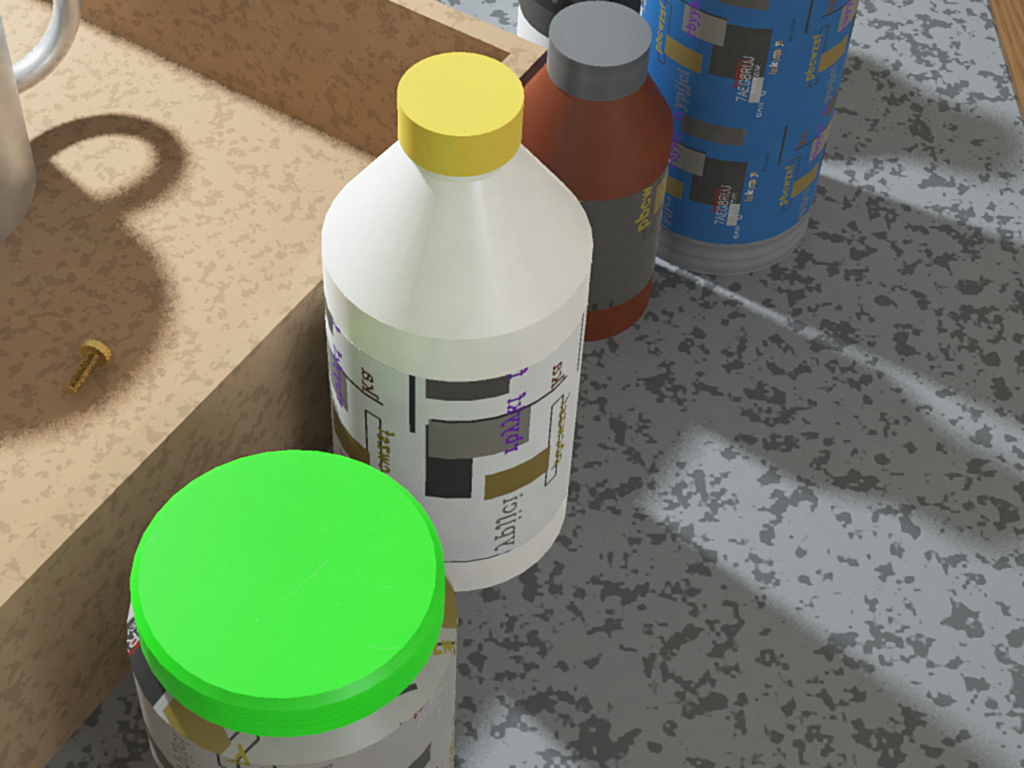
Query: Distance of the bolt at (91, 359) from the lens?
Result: approx. 22.3 in
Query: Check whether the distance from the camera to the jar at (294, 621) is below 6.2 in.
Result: nope
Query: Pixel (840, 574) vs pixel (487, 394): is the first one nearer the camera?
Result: nope
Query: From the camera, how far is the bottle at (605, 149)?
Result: approx. 20.9 in
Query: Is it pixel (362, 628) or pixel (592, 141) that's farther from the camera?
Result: pixel (592, 141)
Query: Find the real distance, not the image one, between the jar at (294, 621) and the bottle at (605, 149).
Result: approx. 7.9 in
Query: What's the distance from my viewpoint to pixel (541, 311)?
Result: approx. 17.6 in
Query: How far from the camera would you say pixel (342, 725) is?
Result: approx. 15.2 in
